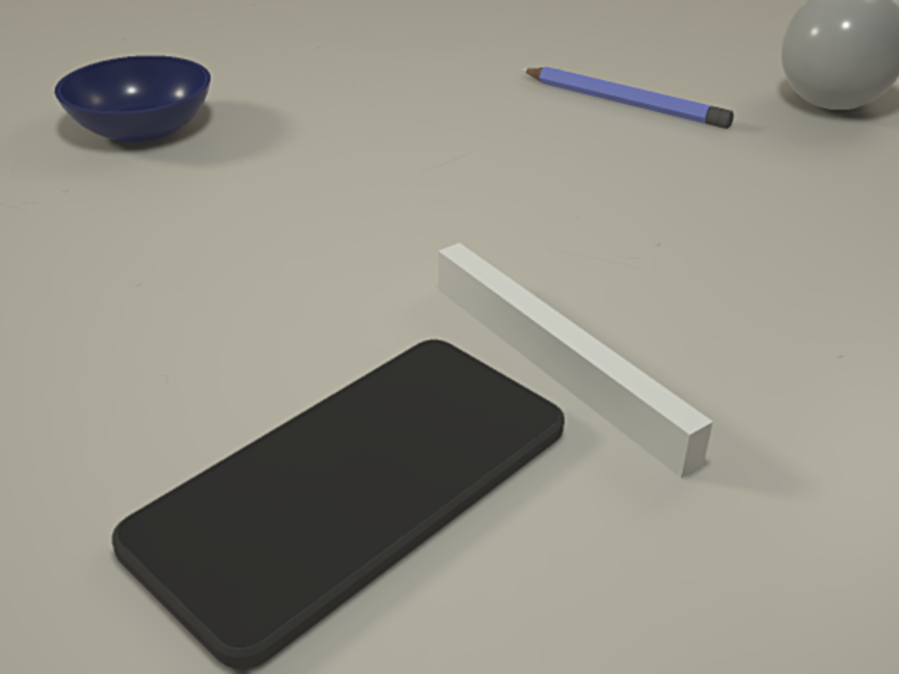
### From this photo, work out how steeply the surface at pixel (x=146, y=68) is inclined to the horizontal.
Roughly 67 degrees.

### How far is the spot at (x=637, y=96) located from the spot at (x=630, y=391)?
Roughly 28.1 centimeters.

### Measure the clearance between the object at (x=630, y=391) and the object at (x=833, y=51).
Roughly 25.2 centimeters.

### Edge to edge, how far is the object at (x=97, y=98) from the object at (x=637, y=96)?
Roughly 18.4 centimeters.

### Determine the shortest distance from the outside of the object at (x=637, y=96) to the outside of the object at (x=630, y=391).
Roughly 20.6 centimeters.

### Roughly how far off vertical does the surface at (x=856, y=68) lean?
Roughly 2 degrees.

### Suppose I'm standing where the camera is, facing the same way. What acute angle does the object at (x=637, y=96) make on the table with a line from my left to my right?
Roughly 33 degrees.

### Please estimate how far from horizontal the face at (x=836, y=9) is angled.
Roughly 37 degrees.

